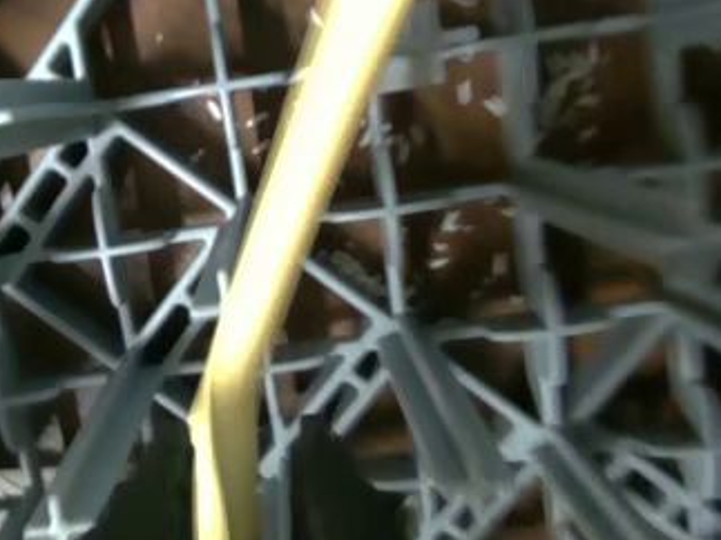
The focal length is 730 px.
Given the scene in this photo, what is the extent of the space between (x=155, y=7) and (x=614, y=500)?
0.550ft

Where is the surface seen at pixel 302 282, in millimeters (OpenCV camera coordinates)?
(-17, 3, 204)

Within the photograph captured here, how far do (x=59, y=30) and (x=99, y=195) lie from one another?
0.044 metres

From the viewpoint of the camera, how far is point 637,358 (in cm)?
21.0

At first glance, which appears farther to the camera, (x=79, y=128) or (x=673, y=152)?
(x=673, y=152)

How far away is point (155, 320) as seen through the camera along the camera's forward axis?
194 mm

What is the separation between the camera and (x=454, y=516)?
21.6 centimetres

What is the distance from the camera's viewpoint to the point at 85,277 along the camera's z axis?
0.196 metres

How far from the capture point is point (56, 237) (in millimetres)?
191

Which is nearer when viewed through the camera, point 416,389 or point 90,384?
point 416,389

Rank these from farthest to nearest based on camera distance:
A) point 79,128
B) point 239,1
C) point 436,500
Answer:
point 436,500 → point 239,1 → point 79,128

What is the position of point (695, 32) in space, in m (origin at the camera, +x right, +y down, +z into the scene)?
(0.077, -0.056, 0.182)

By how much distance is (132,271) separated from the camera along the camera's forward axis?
0.634 feet

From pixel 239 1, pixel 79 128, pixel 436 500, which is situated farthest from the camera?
pixel 436 500

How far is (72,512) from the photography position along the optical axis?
12.6 centimetres

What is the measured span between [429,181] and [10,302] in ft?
0.404

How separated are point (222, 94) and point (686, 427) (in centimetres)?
15.3

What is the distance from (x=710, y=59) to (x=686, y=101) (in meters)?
0.013

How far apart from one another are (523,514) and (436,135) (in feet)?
0.369

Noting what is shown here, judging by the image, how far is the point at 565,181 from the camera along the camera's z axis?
0.558ft

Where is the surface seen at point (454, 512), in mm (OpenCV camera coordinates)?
(25, 67, 216)

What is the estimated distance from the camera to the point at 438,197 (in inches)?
7.66

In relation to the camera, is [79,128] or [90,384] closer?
[79,128]
